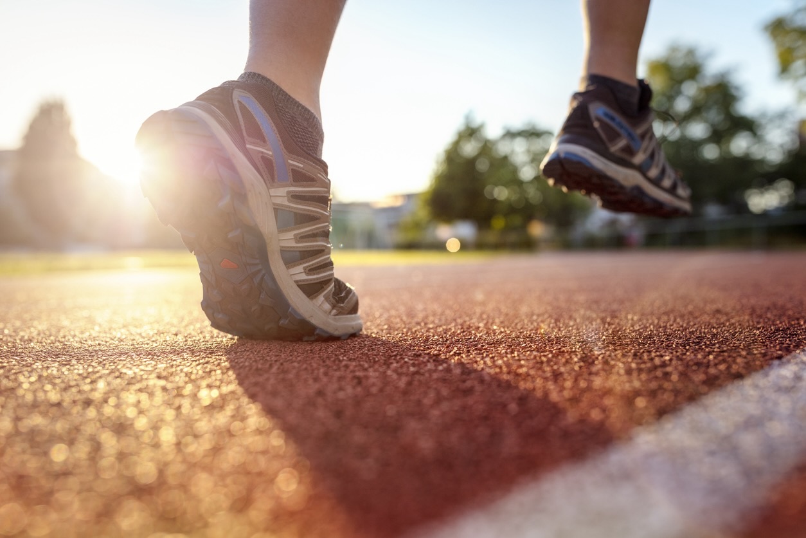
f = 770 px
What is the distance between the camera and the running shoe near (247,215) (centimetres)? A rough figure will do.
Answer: ~64 cm
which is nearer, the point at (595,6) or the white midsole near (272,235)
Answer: the white midsole near (272,235)
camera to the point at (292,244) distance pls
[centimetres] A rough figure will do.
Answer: ~69 cm
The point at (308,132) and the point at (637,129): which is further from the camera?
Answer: the point at (637,129)
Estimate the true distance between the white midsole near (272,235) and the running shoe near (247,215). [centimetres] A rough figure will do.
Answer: ~3 cm
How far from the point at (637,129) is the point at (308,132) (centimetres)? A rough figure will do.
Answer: ~43 cm
